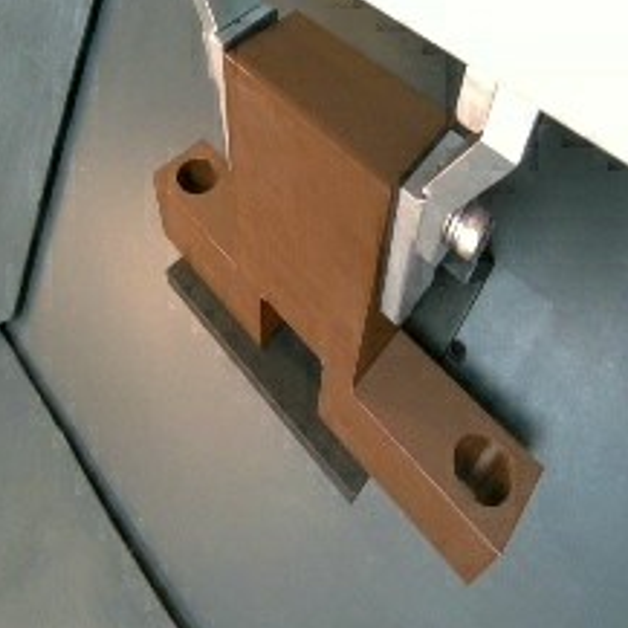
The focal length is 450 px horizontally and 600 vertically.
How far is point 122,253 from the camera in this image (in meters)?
0.286

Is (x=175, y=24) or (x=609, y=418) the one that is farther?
(x=175, y=24)

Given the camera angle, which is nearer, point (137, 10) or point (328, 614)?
point (328, 614)

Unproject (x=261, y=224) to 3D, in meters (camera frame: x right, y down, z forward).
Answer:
(-0.018, -0.023, 0.154)

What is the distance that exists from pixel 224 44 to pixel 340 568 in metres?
0.186

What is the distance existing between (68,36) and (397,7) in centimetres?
27.9

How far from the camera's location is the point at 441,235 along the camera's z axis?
109mm

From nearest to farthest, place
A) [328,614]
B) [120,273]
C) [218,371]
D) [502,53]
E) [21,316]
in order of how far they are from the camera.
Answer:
[502,53], [328,614], [218,371], [120,273], [21,316]

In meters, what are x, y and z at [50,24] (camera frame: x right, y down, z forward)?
(-0.166, -0.137, 0.275)

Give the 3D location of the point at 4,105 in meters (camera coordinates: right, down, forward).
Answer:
(-0.203, -0.103, 0.286)

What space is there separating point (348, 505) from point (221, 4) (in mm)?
172

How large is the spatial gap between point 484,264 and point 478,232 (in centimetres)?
8.1

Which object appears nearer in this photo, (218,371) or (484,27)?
(484,27)

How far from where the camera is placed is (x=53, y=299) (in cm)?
32.4

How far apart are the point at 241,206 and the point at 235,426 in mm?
122

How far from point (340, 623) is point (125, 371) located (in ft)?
0.573

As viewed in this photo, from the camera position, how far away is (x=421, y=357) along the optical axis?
174 mm

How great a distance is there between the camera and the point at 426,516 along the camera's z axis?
16.0 cm

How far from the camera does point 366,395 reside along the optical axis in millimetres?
163

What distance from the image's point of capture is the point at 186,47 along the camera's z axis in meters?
0.253

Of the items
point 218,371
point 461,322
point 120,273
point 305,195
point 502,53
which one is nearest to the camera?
point 502,53

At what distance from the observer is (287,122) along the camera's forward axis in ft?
0.397

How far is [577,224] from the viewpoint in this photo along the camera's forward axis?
172 millimetres
